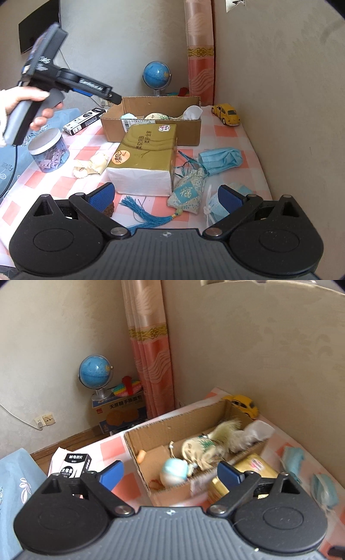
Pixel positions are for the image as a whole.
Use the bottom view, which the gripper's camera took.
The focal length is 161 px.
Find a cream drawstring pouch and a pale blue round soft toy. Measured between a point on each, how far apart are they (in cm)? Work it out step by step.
Cream drawstring pouch: pixel (198, 450), depth ≈ 29.2 cm
Pale blue round soft toy: pixel (174, 471), depth ≈ 23.1 cm
Gap in the image plane ≈ 5.1 cm
Depth gap = 29.2 - 23.1 = 6.1 cm
Straight-line distance = √(gap in the image plane² + depth gap²) = √(5.1² + 6.1²) = 8.0 cm
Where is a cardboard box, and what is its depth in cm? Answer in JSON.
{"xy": [151, 431], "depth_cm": 30.2}
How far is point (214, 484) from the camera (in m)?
0.201
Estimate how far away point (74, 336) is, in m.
0.780
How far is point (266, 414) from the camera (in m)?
0.379
